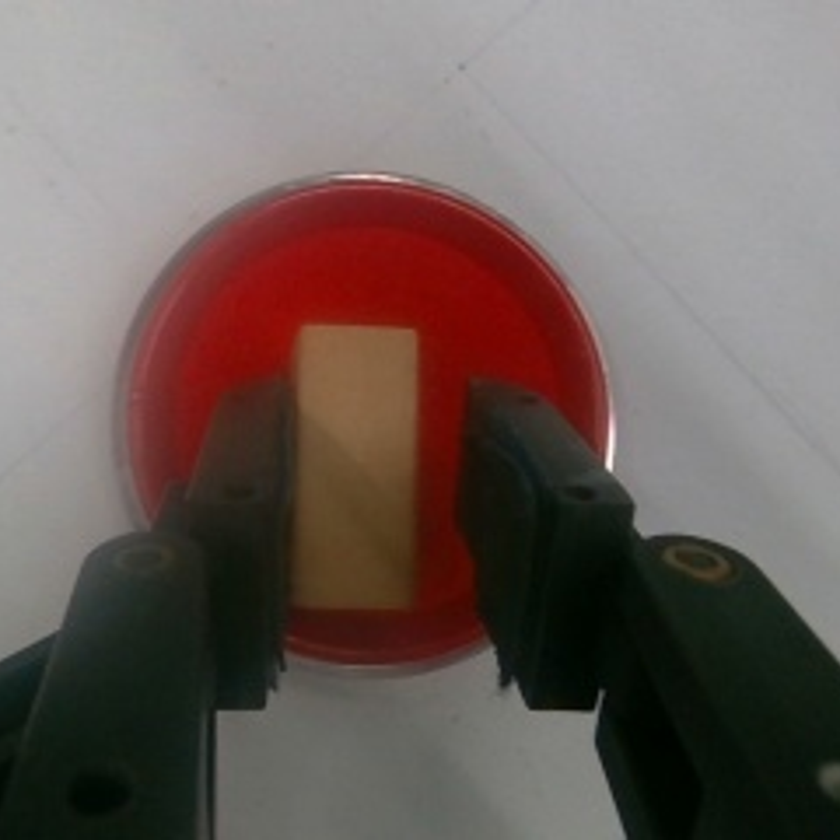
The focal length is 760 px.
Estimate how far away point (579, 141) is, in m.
0.142
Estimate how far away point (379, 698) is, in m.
0.132
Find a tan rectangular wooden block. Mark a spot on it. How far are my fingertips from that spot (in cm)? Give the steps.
Where the fingertips would meet: at (373, 464), depth ≈ 11.2 cm
Tan rectangular wooden block: at (358, 463), depth ≈ 9.6 cm
Ahead = object depth − fingertip depth = 9.6 − 11.2 = -1.6 cm
Right of the fingertips ≈ -0.3 cm
Down from the fingertips ≈ -0.1 cm
Straight-line distance = √(ahead² + right² + down²) = √((-1.6)² + (-0.3)² + (-0.1)²) = 1.6 cm
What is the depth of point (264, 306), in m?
0.123
